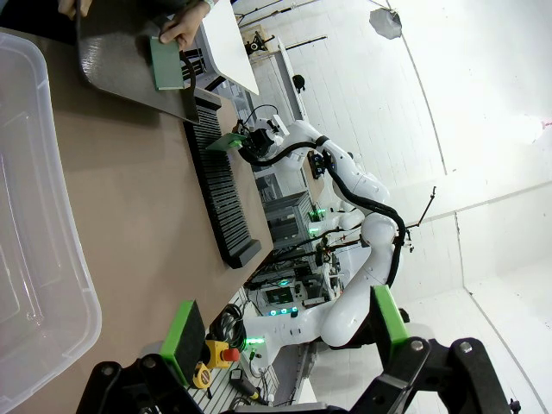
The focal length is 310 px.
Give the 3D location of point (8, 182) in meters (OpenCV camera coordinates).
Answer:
(-0.321, -0.035, 0.274)

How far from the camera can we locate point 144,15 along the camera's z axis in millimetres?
550

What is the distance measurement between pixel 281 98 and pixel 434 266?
324.4cm

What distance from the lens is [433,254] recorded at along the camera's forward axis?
4.146 m

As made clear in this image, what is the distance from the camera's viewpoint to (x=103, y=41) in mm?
413

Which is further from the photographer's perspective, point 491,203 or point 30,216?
point 491,203

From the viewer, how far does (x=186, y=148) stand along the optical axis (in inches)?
29.12

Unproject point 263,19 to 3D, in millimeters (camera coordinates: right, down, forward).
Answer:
(-176, -2629, 3719)

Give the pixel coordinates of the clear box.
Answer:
(30,241)

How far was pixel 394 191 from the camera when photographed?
4.080 m

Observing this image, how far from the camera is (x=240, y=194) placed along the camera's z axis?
999 millimetres

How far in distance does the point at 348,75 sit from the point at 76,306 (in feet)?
13.834

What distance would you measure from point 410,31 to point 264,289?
375.7 cm

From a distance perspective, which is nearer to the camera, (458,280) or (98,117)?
(98,117)

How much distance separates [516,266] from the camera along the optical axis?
149.58 inches

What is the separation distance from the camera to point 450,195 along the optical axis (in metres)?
3.886

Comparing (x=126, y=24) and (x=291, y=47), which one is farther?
(x=291, y=47)

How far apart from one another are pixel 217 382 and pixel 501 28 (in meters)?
5.124
